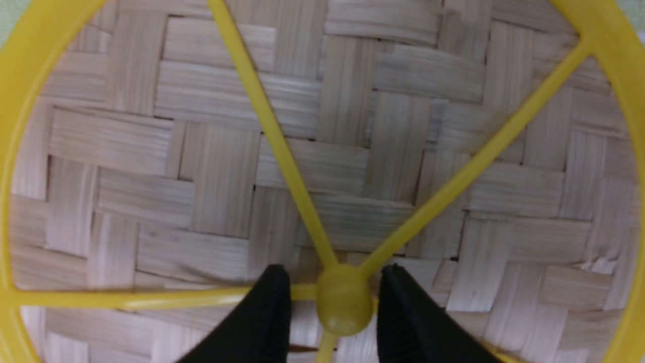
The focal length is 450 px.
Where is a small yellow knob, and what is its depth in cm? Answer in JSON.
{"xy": [343, 296], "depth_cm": 11.0}
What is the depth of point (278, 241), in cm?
12.0
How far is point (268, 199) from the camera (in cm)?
11.9
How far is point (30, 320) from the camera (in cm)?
12.5
